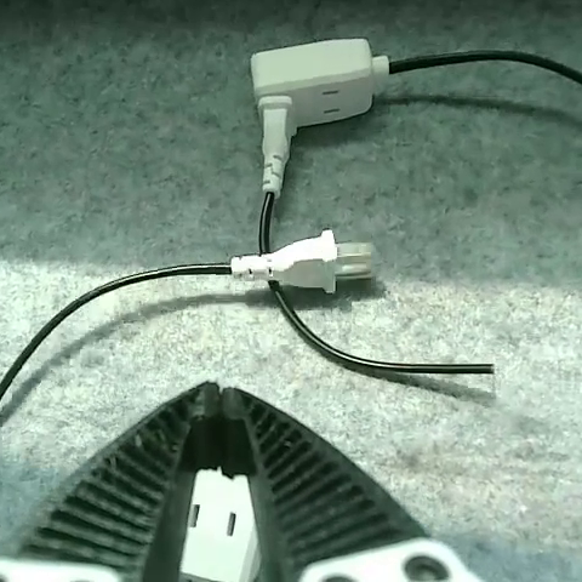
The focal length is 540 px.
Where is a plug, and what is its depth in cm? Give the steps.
Location: (318, 261)
Edge pixels: (298, 287), (305, 239)
Span in the image = √((305 - 298)² + (287 - 239)²) = 49 px
Real span ≈ 1.8 cm
Distance from the camera = focal length × real span / span in the image = 540 × 1.8 / 49 = 19.8 cm
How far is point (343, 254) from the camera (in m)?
0.199
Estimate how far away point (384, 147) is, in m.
0.230
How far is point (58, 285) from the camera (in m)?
0.227
